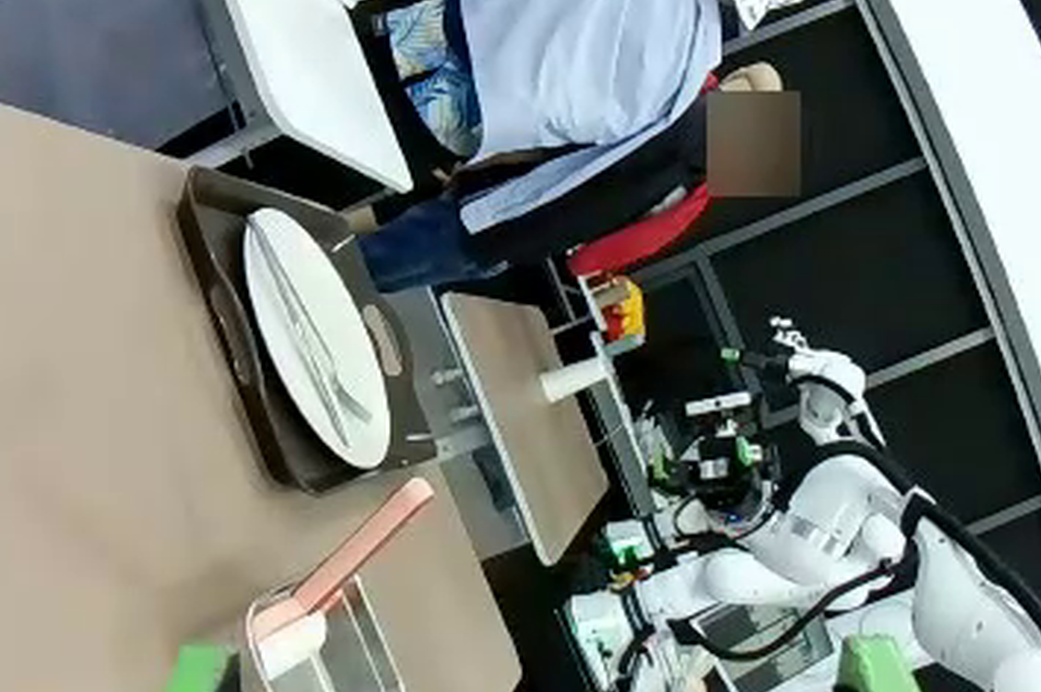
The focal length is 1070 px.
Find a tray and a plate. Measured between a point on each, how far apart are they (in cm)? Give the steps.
Tray: at (215, 206), depth ~ 87.8 cm
Plate: at (332, 309), depth ~ 102.6 cm
Gap across the image ~ 11.1 cm
Depth gap = 102.6 - 87.8 = 14.8 cm
Straight-line distance = sqrt(gap across the image**2 + depth gap**2) = sqrt(11.1**2 + 14.8**2) = 18.5 cm
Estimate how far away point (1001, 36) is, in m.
3.829
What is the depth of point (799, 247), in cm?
430.0
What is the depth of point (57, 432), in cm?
55.4
